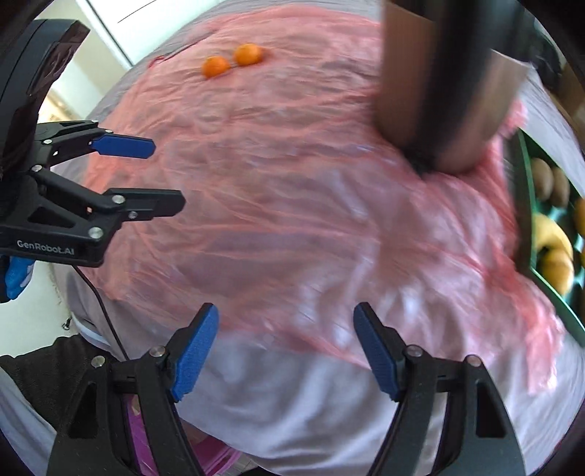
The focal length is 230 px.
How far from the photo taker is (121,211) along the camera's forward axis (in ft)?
0.29

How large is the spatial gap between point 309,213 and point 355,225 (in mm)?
37

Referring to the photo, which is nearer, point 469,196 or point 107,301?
point 469,196

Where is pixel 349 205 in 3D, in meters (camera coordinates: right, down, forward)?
(0.050, -0.032, 0.171)

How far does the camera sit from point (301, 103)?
21.8cm

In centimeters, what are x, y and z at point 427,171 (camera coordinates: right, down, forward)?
(13.5, -7.1, 17.6)

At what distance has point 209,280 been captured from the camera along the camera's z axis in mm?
172

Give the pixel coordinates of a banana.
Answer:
[552,231]

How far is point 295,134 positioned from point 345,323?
176 millimetres

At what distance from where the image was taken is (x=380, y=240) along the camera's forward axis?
163 millimetres

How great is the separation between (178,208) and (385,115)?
0.669 ft

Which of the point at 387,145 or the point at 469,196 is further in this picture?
the point at 387,145

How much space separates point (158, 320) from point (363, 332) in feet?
0.56

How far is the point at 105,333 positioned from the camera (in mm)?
176

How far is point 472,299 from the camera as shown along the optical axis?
12.6 cm

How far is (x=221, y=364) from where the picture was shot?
0.16 meters

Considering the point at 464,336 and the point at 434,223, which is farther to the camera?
the point at 434,223

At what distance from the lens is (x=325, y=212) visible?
17.3 centimetres

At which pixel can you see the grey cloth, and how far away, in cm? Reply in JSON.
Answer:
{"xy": [311, 421], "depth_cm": 13.7}
